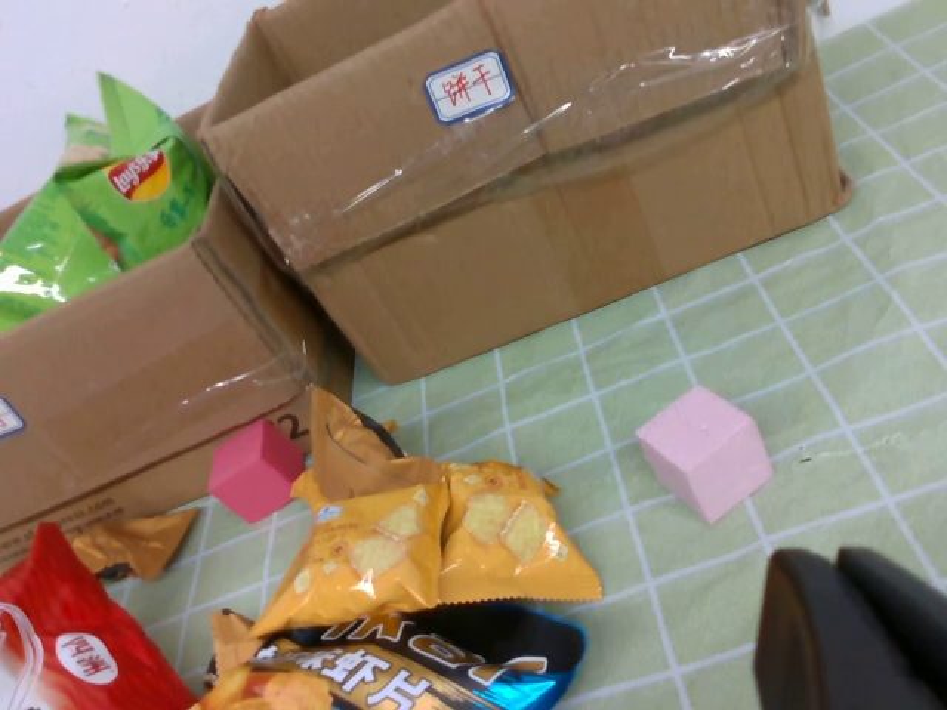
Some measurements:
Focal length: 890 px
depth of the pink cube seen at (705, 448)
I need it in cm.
36.5 cm
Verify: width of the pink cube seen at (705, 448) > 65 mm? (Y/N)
N
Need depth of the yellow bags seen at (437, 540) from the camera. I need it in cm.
36.6 cm
